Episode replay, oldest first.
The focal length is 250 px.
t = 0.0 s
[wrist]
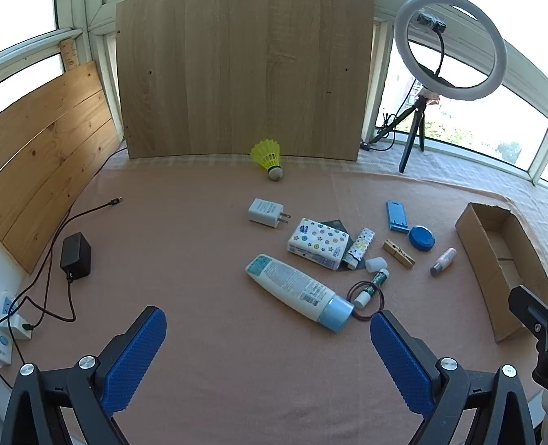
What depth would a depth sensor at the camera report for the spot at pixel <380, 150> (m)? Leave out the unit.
0.629
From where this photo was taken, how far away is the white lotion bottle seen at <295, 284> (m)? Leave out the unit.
0.312
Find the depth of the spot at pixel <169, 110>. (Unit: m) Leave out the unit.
0.511
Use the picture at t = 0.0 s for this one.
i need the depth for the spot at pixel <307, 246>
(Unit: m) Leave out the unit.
0.354
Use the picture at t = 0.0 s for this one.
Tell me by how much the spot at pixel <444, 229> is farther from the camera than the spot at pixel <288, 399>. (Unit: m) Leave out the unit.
0.195
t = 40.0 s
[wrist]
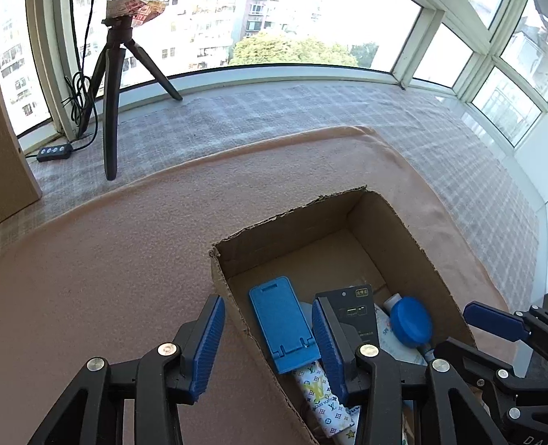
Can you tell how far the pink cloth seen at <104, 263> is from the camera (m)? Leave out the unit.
0.212
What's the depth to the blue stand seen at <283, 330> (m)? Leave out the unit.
0.194
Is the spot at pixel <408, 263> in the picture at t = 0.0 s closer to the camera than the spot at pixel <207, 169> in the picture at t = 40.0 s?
No.
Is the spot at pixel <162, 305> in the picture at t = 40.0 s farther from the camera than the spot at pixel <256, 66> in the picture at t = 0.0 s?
No.
